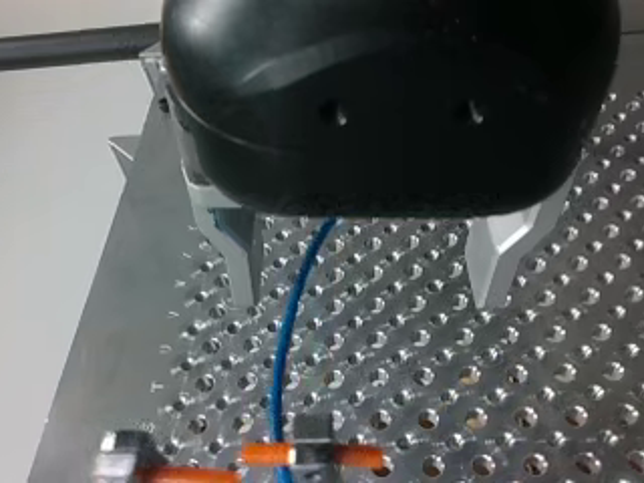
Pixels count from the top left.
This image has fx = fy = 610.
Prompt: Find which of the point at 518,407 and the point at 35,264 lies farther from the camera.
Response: The point at 35,264.

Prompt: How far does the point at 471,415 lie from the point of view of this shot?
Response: 0.259 metres.

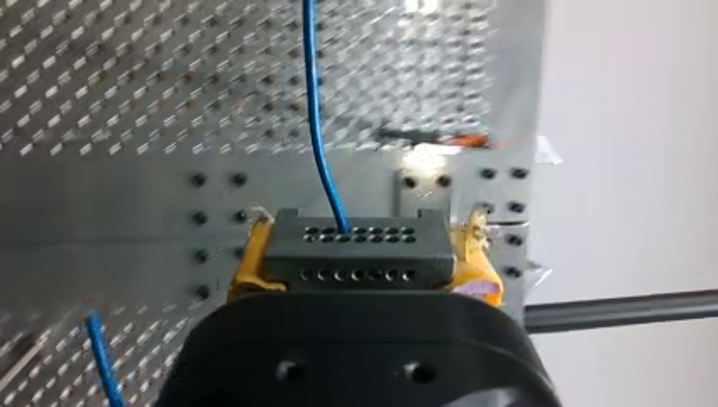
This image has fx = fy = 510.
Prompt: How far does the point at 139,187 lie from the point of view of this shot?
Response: 0.387 metres.

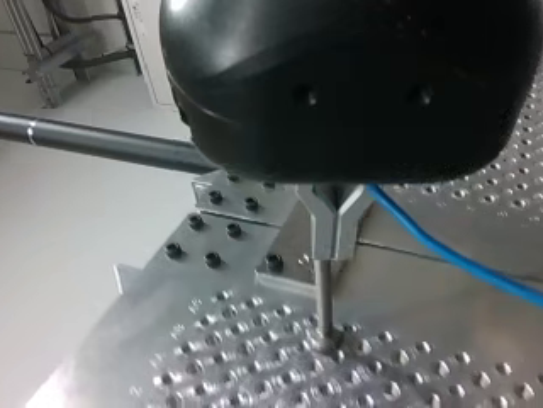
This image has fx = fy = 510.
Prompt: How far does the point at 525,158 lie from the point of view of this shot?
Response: 0.391 metres.

